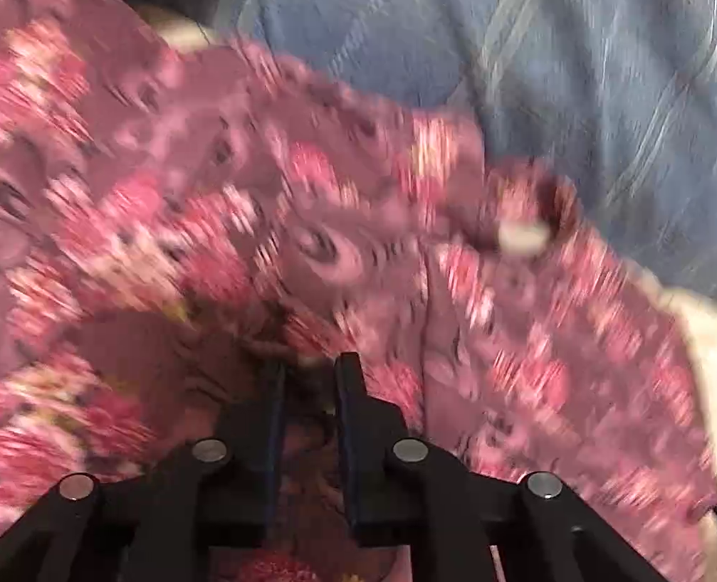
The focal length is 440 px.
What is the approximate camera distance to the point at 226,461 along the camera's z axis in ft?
0.244

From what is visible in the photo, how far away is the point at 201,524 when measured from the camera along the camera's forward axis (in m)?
0.063

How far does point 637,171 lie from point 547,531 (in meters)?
0.281

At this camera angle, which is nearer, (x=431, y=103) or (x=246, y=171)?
(x=246, y=171)

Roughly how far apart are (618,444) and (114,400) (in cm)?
25.0

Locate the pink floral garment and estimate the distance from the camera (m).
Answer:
(163,187), 0.136 m

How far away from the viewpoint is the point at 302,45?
0.642ft

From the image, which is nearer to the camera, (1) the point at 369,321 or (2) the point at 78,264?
(2) the point at 78,264

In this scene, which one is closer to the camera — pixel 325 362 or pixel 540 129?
pixel 325 362

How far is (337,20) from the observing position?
19.1 cm

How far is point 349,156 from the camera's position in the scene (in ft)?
0.655

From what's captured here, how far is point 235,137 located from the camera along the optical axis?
159mm

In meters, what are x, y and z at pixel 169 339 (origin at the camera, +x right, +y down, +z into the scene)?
(-0.052, 0.014, 0.113)

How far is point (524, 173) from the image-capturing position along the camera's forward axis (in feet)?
0.826

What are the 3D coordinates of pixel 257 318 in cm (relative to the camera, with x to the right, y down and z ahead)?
(-3.1, 0.9, 13.4)

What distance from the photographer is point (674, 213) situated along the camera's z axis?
0.277 meters

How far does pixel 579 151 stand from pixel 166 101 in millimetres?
242

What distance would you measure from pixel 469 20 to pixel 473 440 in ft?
0.680
